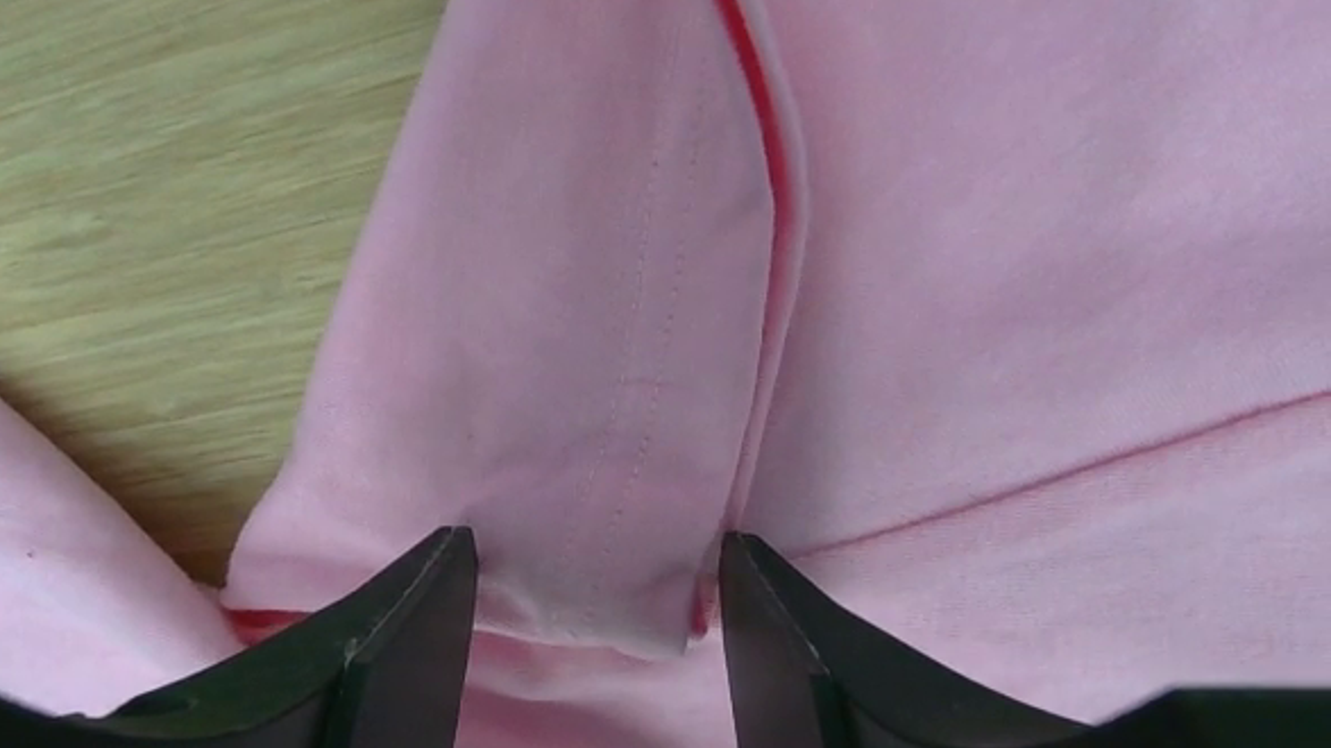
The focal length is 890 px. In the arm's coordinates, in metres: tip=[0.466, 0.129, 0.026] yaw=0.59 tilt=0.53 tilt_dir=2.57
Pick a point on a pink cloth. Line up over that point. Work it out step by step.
Pink cloth: at (885, 236)
Where the gripper would land: (594, 548)
Offset right in the image: about 0.042 m
Offset up in the image: about 0.054 m
Image right, in the arm's axes = (cos(yaw), sin(yaw)) = (cos(0.59), sin(0.59)) = (0.831, 0.556)
Image up, in the arm's axes = (-sin(yaw), cos(yaw)) = (-0.556, 0.831)
Move = offset right * image right + offset up * image up = 0.042 * (0.831, 0.556) + 0.054 * (-0.556, 0.831) = (0.005, 0.068) m
Target = tip + move = (0.466, 0.129) + (0.005, 0.068) = (0.471, 0.197) m
Distance to move = sqrt(0.005^2 + 0.068^2) = 0.068 m
Lined up already (within 0.02 m)? 0.068 >= 0.02, so no
